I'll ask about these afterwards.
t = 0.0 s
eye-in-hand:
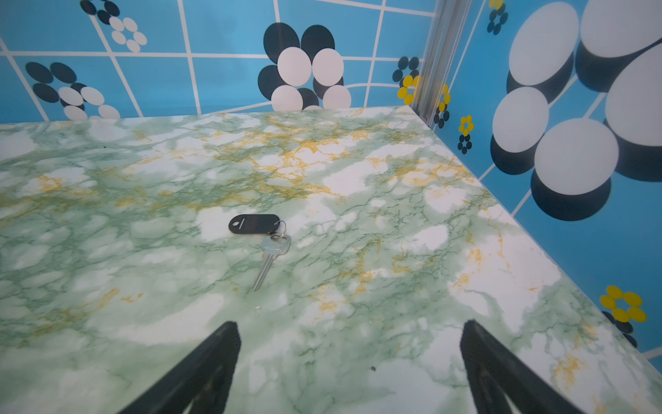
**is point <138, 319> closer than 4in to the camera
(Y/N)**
N

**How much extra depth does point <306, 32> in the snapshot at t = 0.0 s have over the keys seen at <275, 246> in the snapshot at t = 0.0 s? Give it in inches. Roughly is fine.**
approx. 6in

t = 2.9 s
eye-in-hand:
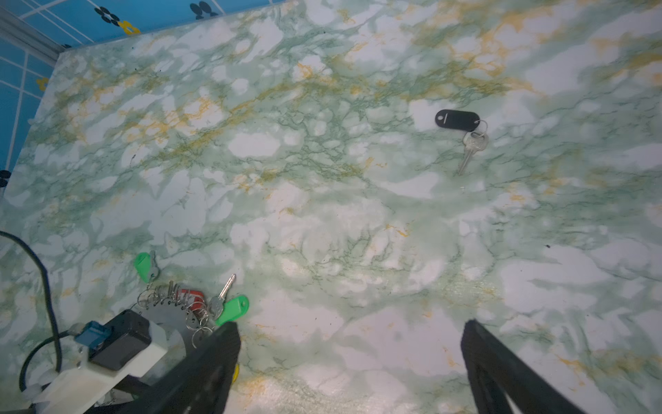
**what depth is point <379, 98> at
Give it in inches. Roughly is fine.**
approx. 12in

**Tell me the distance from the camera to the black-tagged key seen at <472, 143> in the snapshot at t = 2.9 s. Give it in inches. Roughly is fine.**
approx. 10in

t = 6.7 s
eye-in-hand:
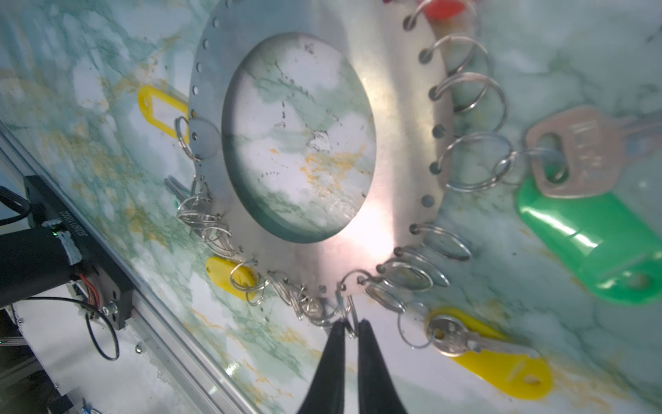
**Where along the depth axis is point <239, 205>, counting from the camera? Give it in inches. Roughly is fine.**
approx. 5in

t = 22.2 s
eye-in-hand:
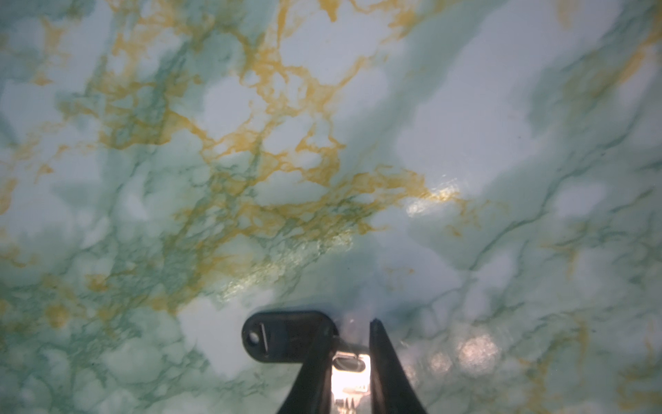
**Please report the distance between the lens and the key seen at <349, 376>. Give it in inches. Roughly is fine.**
approx. 4in

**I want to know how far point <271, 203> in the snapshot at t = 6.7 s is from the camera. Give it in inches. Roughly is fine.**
approx. 5in

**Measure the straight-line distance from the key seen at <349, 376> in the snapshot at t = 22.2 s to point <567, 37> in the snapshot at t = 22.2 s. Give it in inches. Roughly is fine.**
approx. 6in

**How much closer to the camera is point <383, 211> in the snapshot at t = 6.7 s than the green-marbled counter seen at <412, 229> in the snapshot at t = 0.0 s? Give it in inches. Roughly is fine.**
6in

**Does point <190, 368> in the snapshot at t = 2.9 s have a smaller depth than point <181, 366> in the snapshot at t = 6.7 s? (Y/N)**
Y

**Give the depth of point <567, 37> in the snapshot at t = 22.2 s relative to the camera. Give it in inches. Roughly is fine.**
approx. 3in

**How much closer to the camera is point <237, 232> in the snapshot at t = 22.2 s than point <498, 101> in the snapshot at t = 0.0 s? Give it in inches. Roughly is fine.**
9in

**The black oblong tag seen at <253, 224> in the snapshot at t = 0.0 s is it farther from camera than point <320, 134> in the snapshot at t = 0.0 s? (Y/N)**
N

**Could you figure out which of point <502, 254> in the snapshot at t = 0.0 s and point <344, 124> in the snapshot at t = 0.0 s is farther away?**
point <344, 124> in the snapshot at t = 0.0 s

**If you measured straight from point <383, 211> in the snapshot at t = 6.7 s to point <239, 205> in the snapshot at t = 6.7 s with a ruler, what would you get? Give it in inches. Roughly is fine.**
approx. 3in

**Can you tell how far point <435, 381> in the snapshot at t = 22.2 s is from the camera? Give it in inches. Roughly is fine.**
approx. 4in

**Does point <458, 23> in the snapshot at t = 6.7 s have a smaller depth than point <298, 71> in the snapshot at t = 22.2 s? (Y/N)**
Y

